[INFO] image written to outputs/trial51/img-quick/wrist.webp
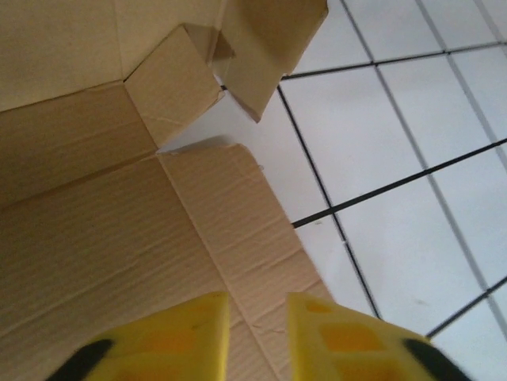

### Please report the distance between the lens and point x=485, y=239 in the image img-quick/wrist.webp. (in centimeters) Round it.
25 centimeters.

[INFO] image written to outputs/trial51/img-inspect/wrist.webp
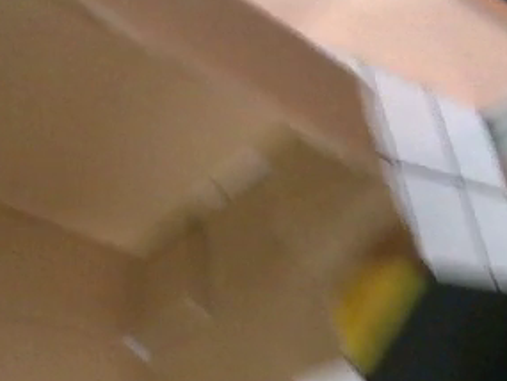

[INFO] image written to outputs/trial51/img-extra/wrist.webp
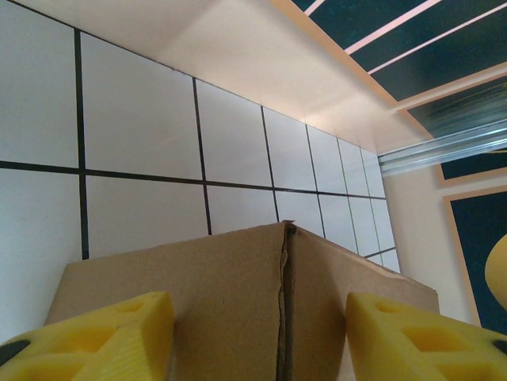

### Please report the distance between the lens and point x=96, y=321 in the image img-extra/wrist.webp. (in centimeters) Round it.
7 centimeters.

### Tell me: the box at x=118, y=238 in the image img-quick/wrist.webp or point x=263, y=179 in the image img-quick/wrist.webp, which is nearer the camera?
The box at x=118, y=238 in the image img-quick/wrist.webp.

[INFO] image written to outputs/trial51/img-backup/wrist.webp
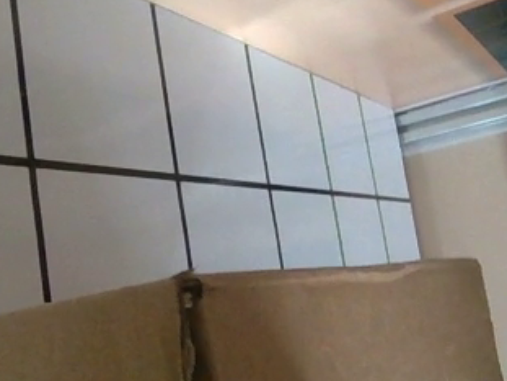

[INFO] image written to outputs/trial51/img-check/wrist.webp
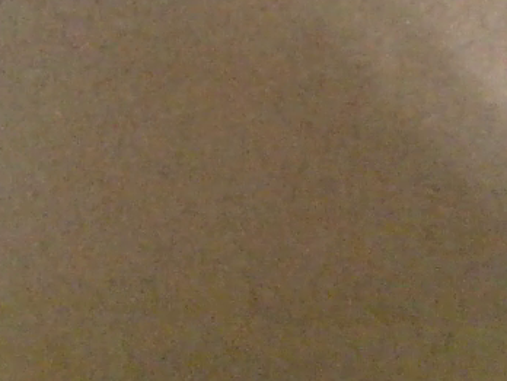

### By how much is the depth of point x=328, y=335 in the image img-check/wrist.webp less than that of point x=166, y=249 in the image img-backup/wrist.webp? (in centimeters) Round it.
27 centimeters.

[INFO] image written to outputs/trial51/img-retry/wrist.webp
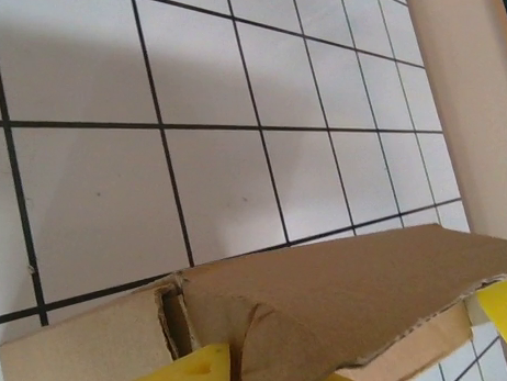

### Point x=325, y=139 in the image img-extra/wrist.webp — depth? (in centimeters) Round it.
48 centimeters.

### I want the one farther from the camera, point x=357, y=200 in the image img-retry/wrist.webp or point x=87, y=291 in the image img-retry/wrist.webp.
Point x=357, y=200 in the image img-retry/wrist.webp.

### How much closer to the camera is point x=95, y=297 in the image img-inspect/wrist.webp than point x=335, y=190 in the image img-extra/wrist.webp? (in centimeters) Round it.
14 centimeters.

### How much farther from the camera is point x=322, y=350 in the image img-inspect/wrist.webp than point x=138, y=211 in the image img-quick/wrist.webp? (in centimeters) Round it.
8 centimeters.

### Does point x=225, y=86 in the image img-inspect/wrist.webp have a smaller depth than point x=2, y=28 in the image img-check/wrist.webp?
No.

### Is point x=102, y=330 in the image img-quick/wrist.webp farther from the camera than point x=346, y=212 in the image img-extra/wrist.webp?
No.

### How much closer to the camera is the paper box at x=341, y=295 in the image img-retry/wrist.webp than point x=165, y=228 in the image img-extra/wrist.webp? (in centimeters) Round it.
14 centimeters.

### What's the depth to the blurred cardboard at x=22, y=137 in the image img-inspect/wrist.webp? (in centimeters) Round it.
27 centimeters.

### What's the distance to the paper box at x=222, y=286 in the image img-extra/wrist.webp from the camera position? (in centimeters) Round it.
10 centimeters.

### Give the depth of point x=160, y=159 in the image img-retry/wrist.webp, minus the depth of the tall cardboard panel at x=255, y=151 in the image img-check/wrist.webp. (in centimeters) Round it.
24 centimeters.

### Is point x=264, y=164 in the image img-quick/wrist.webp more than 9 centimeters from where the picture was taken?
Yes.

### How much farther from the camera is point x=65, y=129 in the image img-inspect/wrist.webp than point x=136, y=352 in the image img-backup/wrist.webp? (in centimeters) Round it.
18 centimeters.

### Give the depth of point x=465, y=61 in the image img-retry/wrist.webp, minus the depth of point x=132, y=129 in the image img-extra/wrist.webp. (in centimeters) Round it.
44 centimeters.

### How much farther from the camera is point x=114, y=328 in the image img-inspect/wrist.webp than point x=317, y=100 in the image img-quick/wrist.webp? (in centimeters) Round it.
9 centimeters.

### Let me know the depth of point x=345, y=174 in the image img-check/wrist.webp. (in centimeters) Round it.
5 centimeters.

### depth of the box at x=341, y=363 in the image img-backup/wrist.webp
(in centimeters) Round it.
11 centimeters.

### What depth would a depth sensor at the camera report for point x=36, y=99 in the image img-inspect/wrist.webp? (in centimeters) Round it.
25 centimeters.

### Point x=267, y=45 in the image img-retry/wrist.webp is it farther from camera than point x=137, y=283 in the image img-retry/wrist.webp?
Yes.

